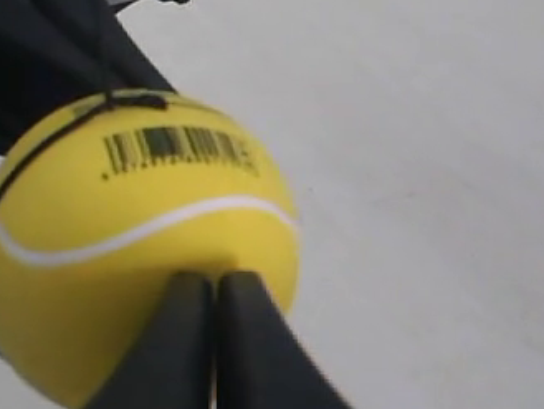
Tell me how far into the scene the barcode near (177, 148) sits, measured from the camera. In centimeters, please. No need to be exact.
Maybe 12 centimeters.
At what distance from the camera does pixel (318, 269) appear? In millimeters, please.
It's about 402 millimeters away.
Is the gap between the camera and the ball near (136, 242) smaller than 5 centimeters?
Nope
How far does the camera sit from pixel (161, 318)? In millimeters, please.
About 100 millimeters from the camera.
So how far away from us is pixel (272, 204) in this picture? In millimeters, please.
About 125 millimeters from the camera.
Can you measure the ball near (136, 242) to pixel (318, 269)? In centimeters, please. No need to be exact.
29 centimeters or so.
